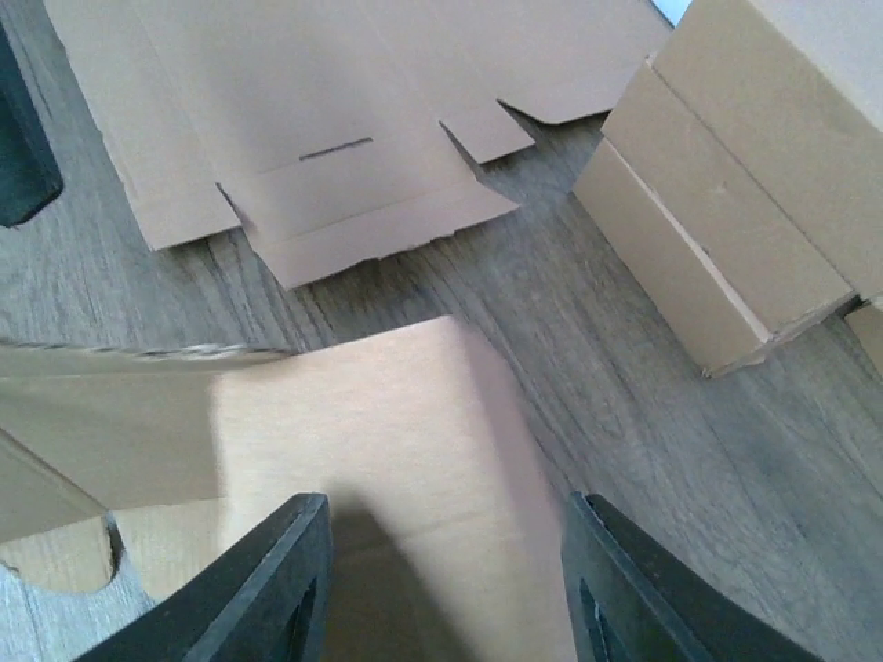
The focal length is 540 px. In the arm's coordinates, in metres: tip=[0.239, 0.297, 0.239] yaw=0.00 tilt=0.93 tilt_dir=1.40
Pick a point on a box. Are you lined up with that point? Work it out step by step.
Box: at (780, 75)
Going straight down, the gripper lands at: (356, 577)
Offset right in the picture ~ 0.182 m
Offset up in the picture ~ 0.225 m
Picture right, in the arm's axes = (cos(yaw), sin(yaw)) = (cos(0.00), sin(0.00)) = (1.000, 0.000)
Picture up, in the arm's axes = (-sin(yaw), cos(yaw)) = (0.000, 1.000)
Move = offset right * picture right + offset up * picture up = 0.182 * (1.000, 0.000) + 0.225 * (0.000, 1.000) = (0.182, 0.225) m
Goal = tip + move = (0.239, 0.297) + (0.182, 0.225) = (0.421, 0.522) m
Length of the move = sqrt(0.182**2 + 0.225**2) = 0.289 m
Lined up (within 0.02 m)? 0.289 >= 0.02, so no
